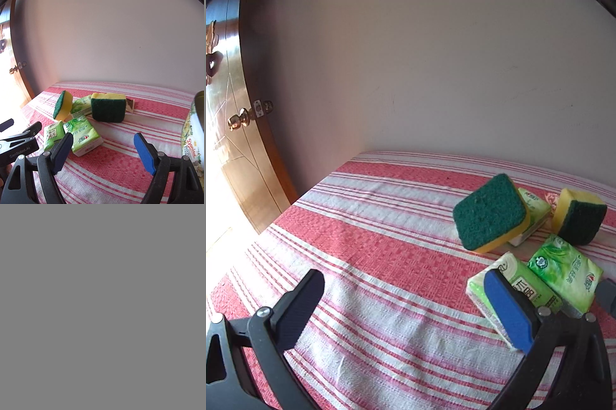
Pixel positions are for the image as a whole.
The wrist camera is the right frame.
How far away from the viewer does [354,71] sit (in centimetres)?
36.2

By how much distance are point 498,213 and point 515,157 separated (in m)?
0.253

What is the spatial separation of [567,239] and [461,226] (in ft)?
0.406

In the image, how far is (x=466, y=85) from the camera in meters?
0.302

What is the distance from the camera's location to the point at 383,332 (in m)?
0.126

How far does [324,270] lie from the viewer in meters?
0.182

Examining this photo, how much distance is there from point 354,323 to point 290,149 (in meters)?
0.713

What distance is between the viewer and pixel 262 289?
160 mm

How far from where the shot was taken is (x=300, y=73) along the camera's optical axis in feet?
1.320

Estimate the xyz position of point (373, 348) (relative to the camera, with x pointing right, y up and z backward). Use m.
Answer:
(-0.028, -0.109, -0.115)

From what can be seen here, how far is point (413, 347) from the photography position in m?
0.114

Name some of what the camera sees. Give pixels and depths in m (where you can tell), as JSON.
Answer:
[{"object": "brass knob", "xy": [240, 120]}, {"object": "tissue pack", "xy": [535, 208], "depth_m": 0.182}]

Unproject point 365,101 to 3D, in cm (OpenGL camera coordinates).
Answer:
(-10.6, 24.8, -40.2)

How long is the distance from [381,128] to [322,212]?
25.6cm

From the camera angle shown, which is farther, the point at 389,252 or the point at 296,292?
the point at 389,252

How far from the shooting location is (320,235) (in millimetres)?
229

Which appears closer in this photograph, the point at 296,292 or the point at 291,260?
the point at 296,292

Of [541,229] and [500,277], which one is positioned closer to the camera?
[500,277]
